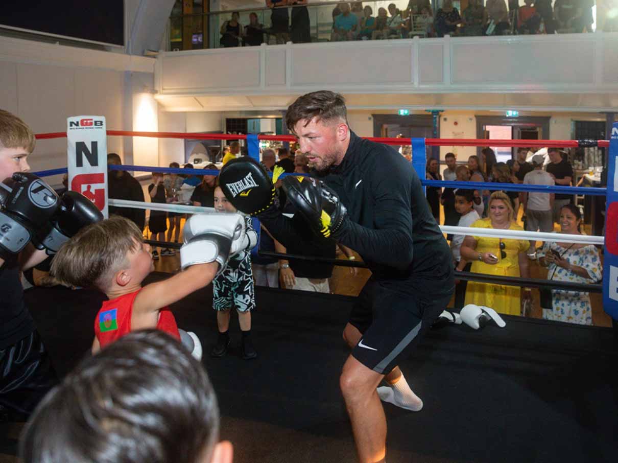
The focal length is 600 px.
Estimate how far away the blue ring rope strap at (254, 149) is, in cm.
320.9
